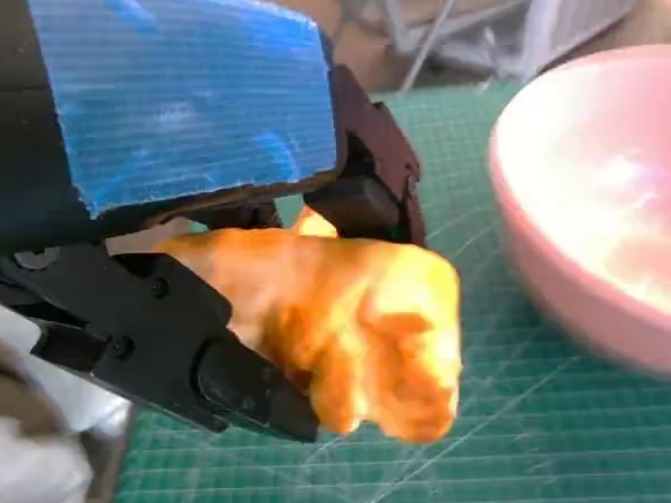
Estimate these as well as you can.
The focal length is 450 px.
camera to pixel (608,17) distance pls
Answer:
55.5 inches.
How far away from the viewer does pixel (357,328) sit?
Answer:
4.8 inches.
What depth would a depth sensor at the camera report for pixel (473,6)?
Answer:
47.6 inches.
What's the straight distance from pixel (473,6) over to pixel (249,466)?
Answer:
51.8 inches.
